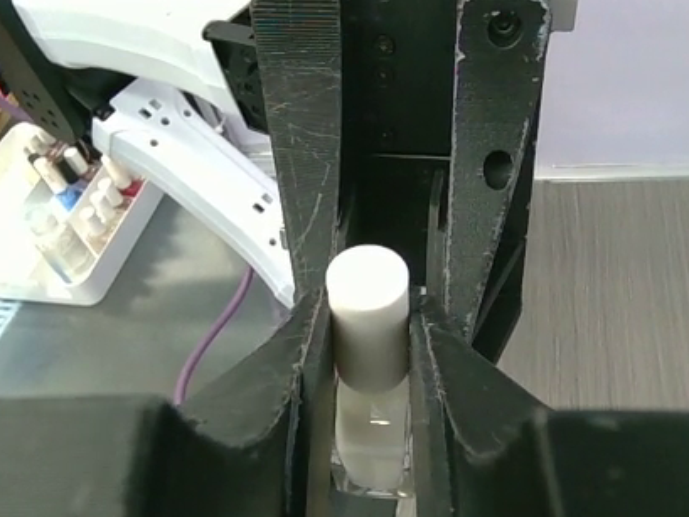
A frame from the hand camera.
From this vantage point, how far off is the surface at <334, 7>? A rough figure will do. 0.15 meters
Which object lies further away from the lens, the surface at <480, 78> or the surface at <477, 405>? The surface at <480, 78>
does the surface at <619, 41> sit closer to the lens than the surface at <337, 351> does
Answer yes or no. No
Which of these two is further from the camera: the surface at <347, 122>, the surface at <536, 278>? The surface at <536, 278>
